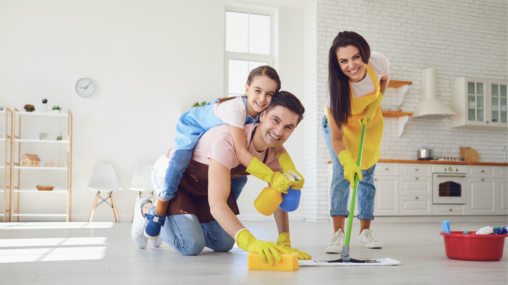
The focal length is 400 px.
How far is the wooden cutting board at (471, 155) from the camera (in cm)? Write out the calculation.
Endpoints: (464, 155), (478, 155)
Physical size ≈ 21.9 cm
Apparent size = 478 - 464 = 14 px
Distance from the camera = focal length × physical size / apparent size = 400 × 21.9 / 14 = 625.7 cm
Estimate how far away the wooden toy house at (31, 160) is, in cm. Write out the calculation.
Endpoints: (21, 160), (40, 160)
Physical size ≈ 23.2 cm
Apparent size = 40 - 21 = 19 px
Distance from the camera = focal length × physical size / apparent size = 400 × 23.2 / 19 = 488.4 cm
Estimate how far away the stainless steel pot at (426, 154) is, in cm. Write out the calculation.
Endpoints: (417, 153), (433, 153)
Physical size ≈ 23.2 cm
Apparent size = 433 - 417 = 16 px
Distance from the camera = focal length × physical size / apparent size = 400 × 23.2 / 16 = 580.0 cm
